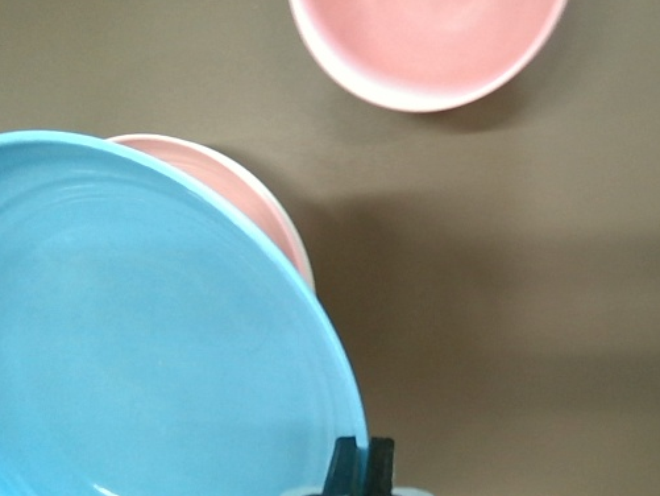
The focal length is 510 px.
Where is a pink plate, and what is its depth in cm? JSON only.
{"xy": [414, 37], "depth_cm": 28.4}
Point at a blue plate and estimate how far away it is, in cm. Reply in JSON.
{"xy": [165, 377], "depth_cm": 17.9}
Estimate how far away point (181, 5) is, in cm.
31.6
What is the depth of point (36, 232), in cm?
16.7
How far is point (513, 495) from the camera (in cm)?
34.1
